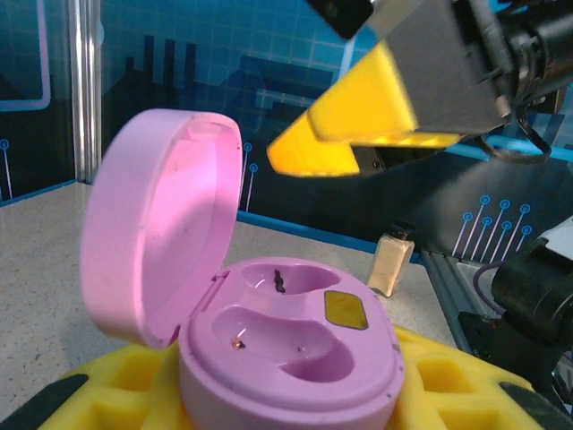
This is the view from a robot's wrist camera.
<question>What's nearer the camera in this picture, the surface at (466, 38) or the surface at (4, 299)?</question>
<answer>surface at (466, 38)</answer>
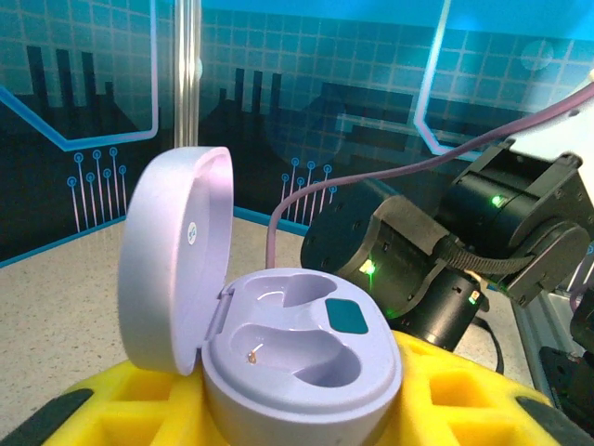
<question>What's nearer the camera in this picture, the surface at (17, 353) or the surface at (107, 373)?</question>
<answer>surface at (107, 373)</answer>
